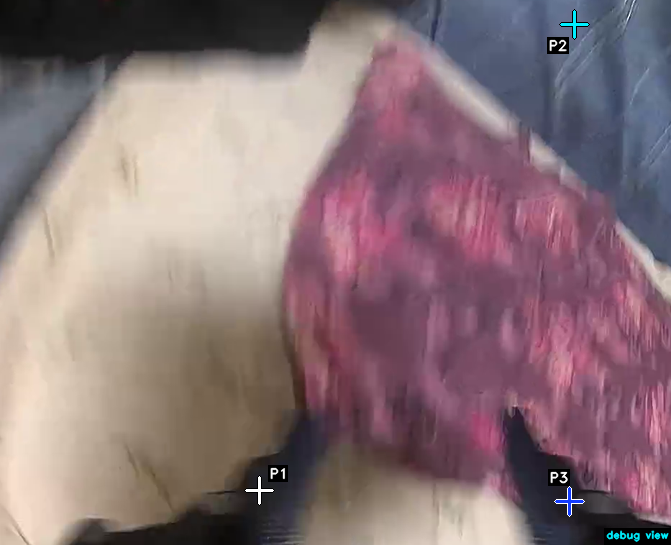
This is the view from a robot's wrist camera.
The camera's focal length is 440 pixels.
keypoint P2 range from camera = 11.1 inches
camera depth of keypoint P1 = 3.2 inches
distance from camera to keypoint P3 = 2.8 inches
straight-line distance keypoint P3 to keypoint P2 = 14.2 inches
